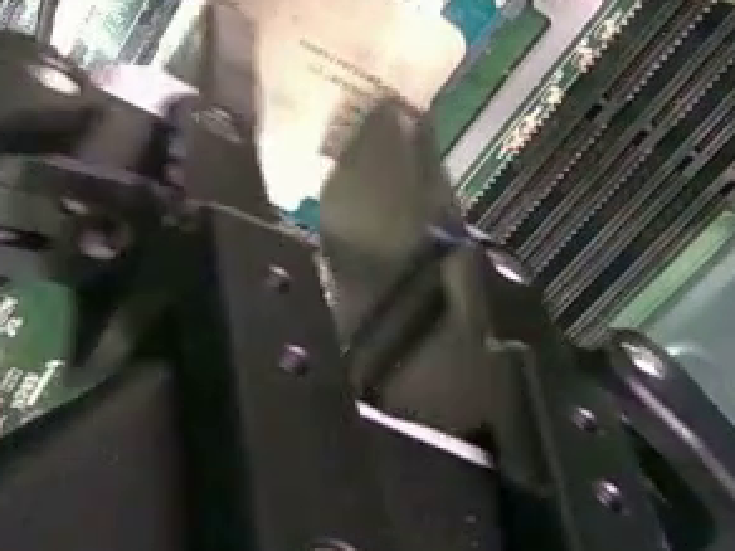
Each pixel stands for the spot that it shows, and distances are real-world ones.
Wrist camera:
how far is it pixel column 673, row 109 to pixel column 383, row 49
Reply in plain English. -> Around 5.3 cm.
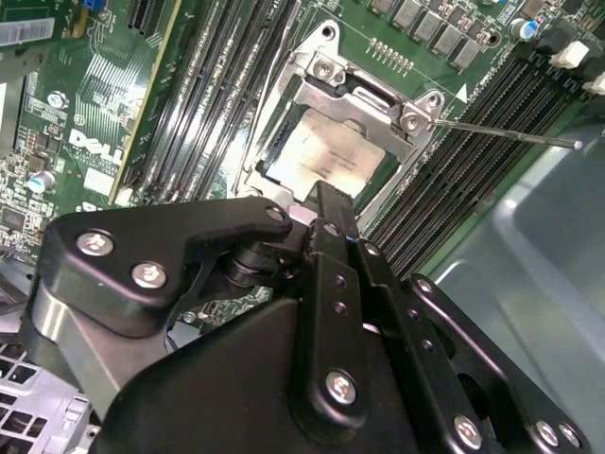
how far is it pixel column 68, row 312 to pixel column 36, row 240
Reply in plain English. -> Around 17.8 cm.
